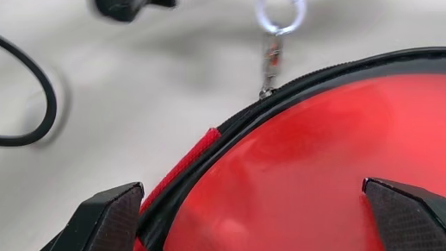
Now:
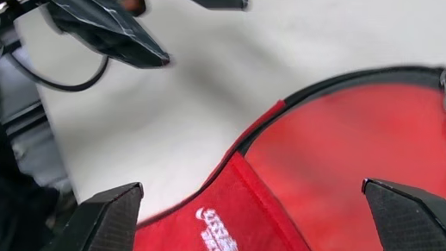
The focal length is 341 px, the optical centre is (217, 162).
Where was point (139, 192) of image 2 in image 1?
on the gripper
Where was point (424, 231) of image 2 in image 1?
on the gripper
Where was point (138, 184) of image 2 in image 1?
on the gripper
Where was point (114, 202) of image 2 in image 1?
on the gripper
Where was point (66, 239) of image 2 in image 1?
on the gripper
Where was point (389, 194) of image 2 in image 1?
on the gripper
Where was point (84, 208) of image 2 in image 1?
on the gripper
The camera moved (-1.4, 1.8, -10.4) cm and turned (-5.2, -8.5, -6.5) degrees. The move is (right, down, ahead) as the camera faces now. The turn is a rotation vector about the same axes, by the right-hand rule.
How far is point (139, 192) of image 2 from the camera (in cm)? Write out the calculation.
In image 1: it moves with the camera, so can't triangulate
Depth by eye ~ 10.6 cm
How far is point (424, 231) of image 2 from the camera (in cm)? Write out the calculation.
In image 1: it moves with the camera, so can't triangulate
Depth by eye ~ 7.4 cm
